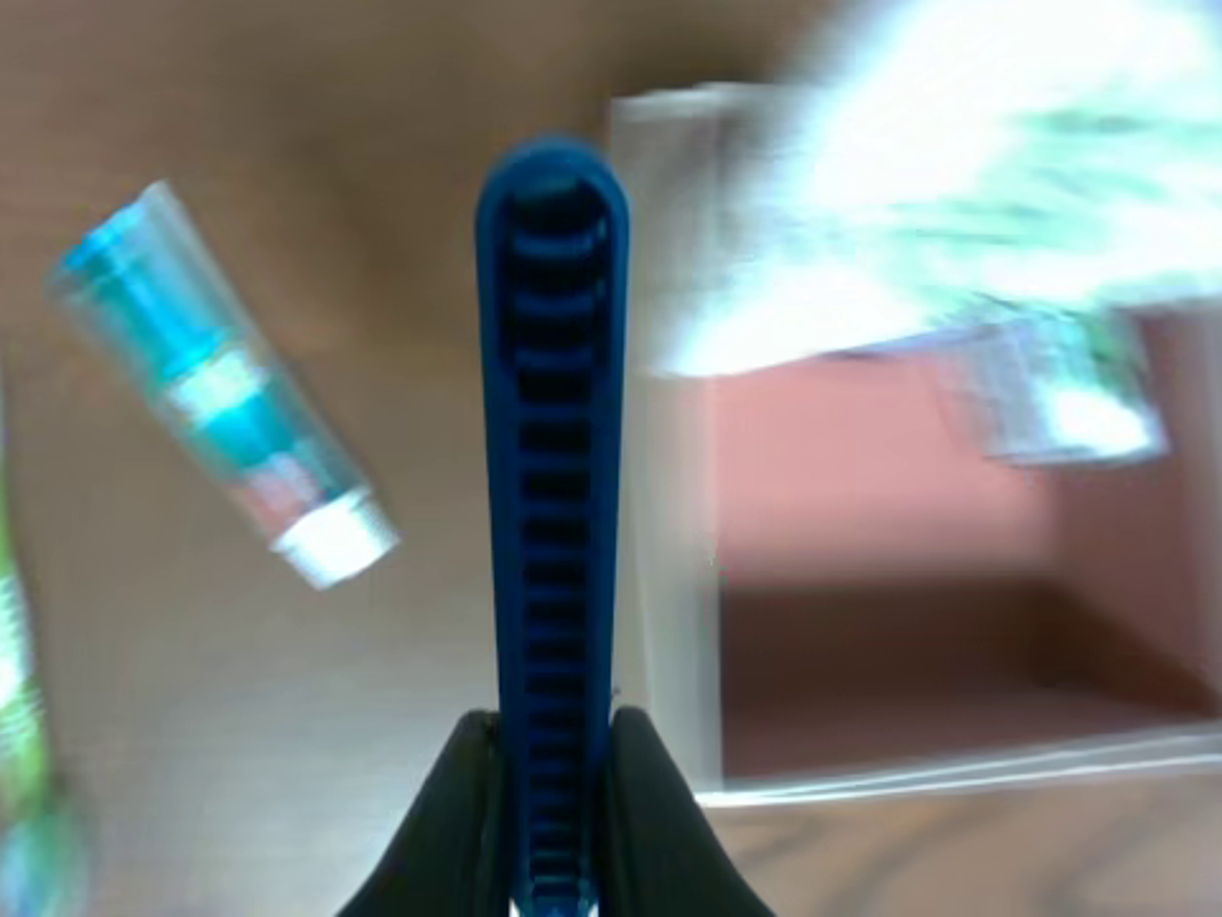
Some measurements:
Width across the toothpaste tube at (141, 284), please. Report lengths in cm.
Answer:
4.2 centimeters.
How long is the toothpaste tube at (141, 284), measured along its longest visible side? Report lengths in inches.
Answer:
5.8 inches.
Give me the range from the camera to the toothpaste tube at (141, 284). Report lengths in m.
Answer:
0.282 meters.
